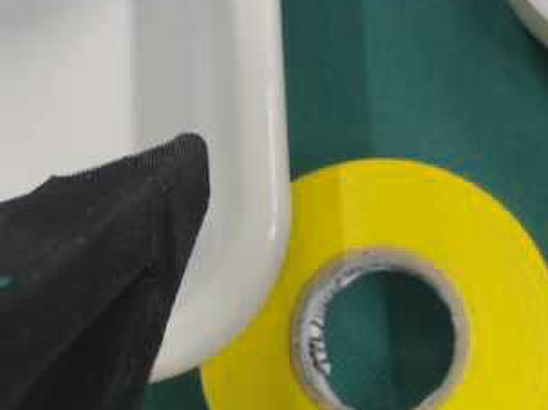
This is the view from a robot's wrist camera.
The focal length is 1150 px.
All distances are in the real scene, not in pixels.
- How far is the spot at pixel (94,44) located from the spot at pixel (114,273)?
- 14.7 cm
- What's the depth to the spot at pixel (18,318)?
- 11.0 cm
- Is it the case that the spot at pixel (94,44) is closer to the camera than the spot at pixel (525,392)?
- No
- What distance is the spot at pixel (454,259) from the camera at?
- 23.4 cm
